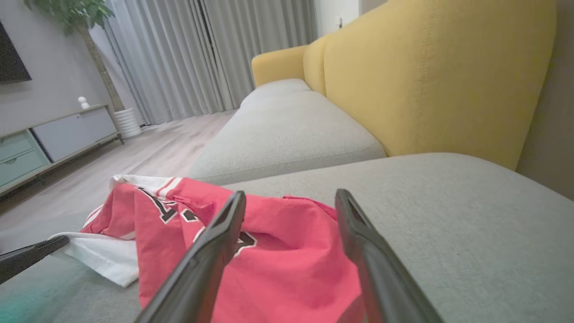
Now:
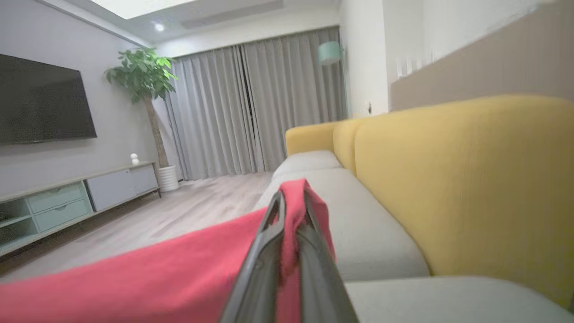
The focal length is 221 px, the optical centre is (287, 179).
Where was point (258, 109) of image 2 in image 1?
[218, 35]
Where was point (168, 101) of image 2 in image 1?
[109, 30]
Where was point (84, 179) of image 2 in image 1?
[29, 128]
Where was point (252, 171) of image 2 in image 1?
[219, 109]
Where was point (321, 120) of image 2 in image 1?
[290, 45]
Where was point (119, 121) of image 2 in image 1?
[55, 59]
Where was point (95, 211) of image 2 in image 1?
[52, 162]
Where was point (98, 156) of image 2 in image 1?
[40, 102]
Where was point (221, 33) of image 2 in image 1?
out of view
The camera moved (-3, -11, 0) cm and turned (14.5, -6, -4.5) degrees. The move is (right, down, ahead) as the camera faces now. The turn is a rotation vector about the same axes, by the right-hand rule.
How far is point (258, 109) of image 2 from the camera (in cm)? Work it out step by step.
Match in image 1: (218, 35)
Lens distortion: small
Corrected for the turn = (218, 35) rotated by (-14.5, 6, 4.5) degrees = (257, 104)
Parallax in y = 104 - 109 = -5 px, too small to triangulate
Depth by eye ~ 362.4 cm
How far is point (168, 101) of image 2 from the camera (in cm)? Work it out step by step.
Match in image 1: (109, 30)
Lens distortion: too large to triangulate
Depth by eye ~ 373.6 cm
